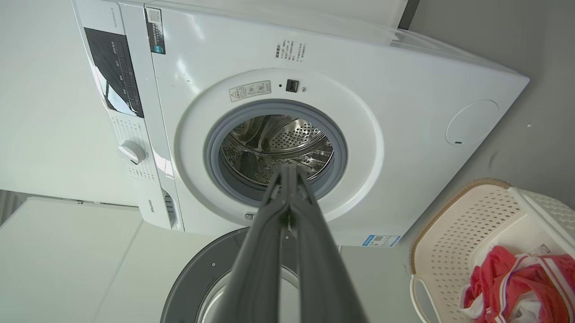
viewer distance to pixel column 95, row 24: 33.6 cm.
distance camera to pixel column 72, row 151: 116.1 cm.
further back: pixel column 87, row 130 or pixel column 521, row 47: Pixel column 87, row 130.
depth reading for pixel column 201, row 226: 66.9 cm.
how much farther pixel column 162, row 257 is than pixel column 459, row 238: 64.3 cm.
